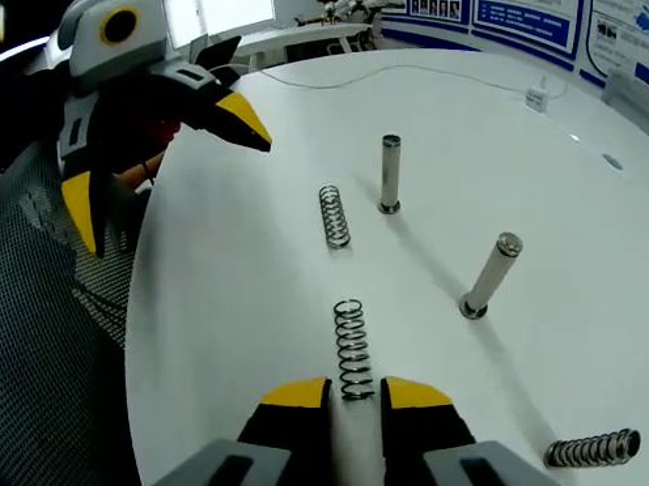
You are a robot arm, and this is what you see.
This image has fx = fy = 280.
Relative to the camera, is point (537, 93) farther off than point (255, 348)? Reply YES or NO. YES
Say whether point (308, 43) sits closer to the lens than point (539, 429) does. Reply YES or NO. NO
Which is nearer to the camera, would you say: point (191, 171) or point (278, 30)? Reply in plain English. Point (191, 171) is nearer the lens.
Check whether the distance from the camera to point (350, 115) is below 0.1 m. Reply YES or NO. NO
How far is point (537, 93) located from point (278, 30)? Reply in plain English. About 2.812 m.
